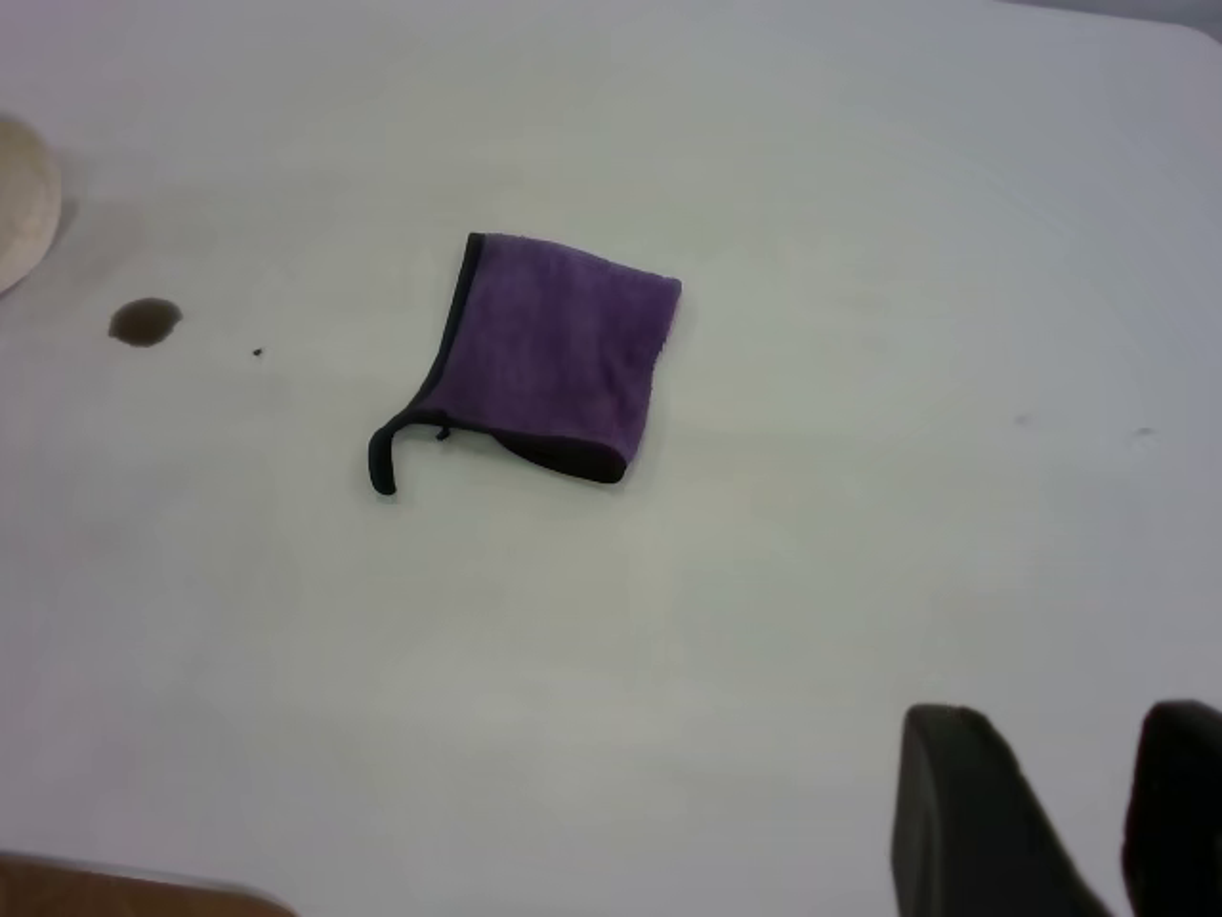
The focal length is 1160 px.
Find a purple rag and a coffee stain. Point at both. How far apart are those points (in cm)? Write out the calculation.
Purple rag: pixel (554, 362), depth ≈ 56.6 cm
Coffee stain: pixel (147, 321), depth ≈ 58.0 cm
Offset in the image plane ≈ 20.3 cm
Depth offset = 58.0 − 56.6 = 1.4 cm
Total distance = √(offset in the image plane² + depth offset²) = √(20.3² + 1.4²) = 20.3 cm
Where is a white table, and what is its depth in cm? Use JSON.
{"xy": [860, 572], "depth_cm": 52.3}
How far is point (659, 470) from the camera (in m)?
0.546
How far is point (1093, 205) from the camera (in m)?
0.644
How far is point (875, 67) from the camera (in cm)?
69.6
